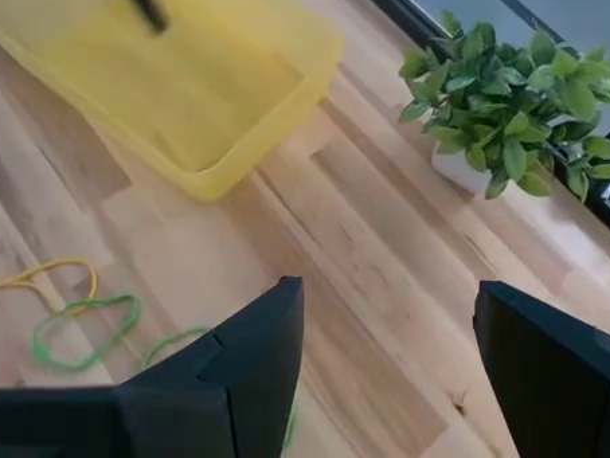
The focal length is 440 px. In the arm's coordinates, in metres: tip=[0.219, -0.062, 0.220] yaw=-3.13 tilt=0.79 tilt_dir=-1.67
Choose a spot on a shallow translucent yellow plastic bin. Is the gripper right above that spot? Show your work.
Shallow translucent yellow plastic bin: pixel (200, 90)
Spot straight below the gripper: (332, 372)
Error right in the image: about -0.128 m
Error up in the image: about 0.244 m
Image right, in the arm's axes = (cos(yaw), sin(yaw)) = (cos(-3.13), sin(-3.13)) = (-1.000, -0.012)
Image up, in the arm's axes = (-sin(yaw), cos(yaw)) = (0.012, -1.000)
Move = error right * image right + error up * image up = -0.128 * (-1.000, -0.012) + 0.244 * (0.012, -1.000) = (0.131, -0.242) m
New position = tip + move = (0.219, -0.062) + (0.131, -0.242) = (0.350, -0.304) m
Distance to move = sqrt(0.131^2 + (-0.242)^2) = 0.275 m
Lined up (within 0.02 m)? 0.275 >= 0.02, so no
